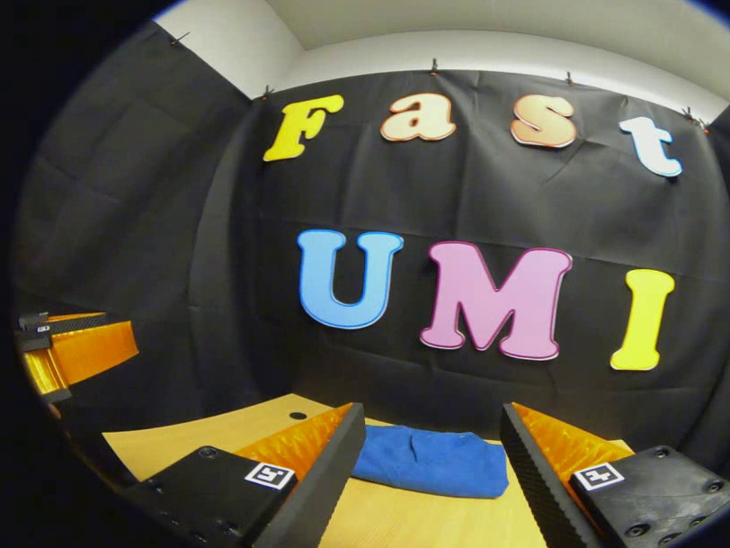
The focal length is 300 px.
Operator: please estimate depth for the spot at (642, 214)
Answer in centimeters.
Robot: 50.2cm
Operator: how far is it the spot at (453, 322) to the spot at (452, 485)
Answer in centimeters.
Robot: 46.5cm
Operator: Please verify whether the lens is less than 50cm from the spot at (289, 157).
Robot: nope
